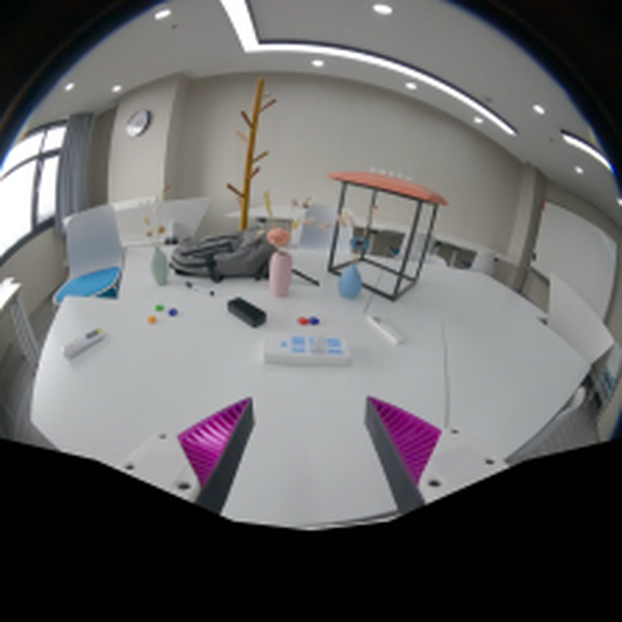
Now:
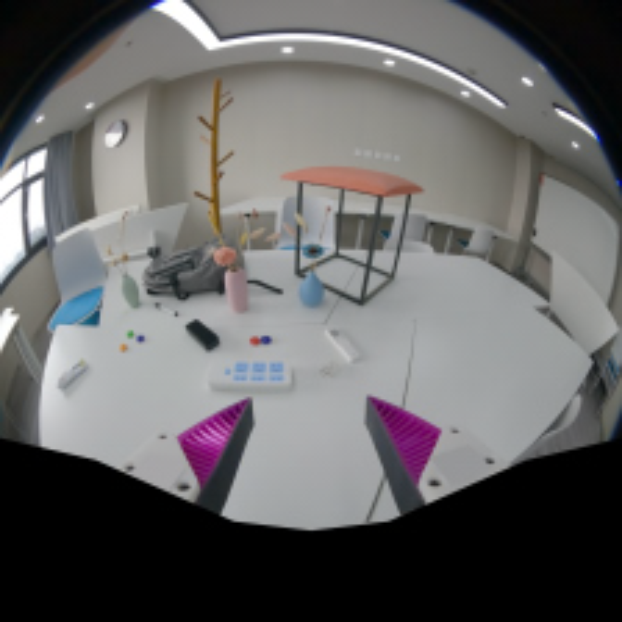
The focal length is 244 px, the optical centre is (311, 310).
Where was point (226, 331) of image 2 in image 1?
[270, 311]
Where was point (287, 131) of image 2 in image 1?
[307, 143]
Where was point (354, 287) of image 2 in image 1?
[385, 285]
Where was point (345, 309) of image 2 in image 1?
[380, 303]
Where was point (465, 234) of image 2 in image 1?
[468, 256]
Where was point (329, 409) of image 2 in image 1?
[386, 382]
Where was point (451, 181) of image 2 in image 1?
[458, 204]
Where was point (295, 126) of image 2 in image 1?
[316, 139]
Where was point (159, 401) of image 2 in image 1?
[202, 372]
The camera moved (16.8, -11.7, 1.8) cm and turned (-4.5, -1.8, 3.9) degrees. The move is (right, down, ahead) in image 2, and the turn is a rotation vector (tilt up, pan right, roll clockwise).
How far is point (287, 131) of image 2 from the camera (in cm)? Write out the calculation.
Match in image 1: (307, 143)
Lens distortion: too large to triangulate
Estimated depth ≈ 226.9 cm
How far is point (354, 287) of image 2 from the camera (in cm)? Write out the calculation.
Match in image 1: (385, 285)
Lens distortion: small
With the camera's turn undone = (385, 285) rotated by (4.5, 1.8, -3.9) degrees = (392, 260)
Shift in x = 392 - 354 = 38 px
Pixels from centre = 392 - 311 = 81 px
Depth = (focal length · move right - pixels from centre · move ahead) / shift = (244 · 16.8 - 81 · 1.8) / 38 = (4099.2 - 145.8) / 38 = 3953.4 / 38 = 104.0 cm
